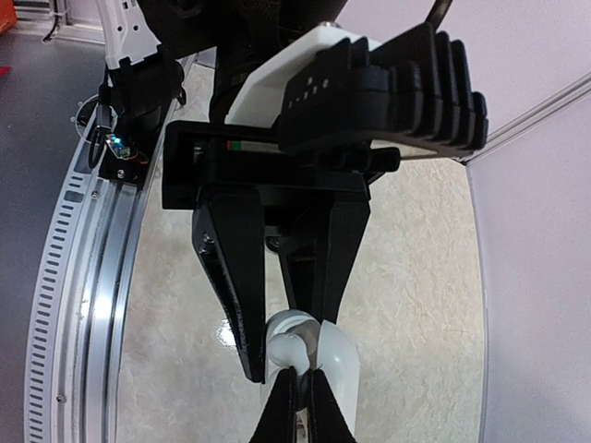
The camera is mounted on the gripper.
[request] By what amount is the spot at pixel 501,86 deeper than the spot at pixel 265,66? In meters, please. Tell me briefly.
[reply] That's about 0.455 m.
[request] Please report the distance between the lens and the spot at pixel 72,389. In meters, please. Tell me briefly.
[reply] That's 0.281 m.
[request] So how far away from us is the spot at pixel 362,327 in this picture? In meters, please. Tell me briefly.
[reply] Estimated at 0.478 m.
